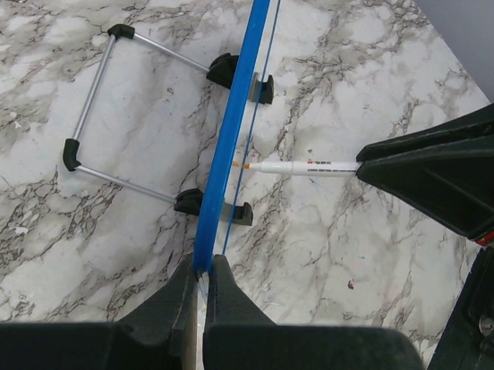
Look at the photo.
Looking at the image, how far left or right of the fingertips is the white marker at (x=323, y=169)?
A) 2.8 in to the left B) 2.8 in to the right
B) 2.8 in to the right
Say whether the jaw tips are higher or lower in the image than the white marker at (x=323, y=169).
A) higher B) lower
B) lower
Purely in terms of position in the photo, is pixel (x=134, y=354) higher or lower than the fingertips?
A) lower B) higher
A) lower
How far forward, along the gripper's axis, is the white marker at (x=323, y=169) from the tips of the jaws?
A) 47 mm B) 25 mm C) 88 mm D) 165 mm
C) 88 mm
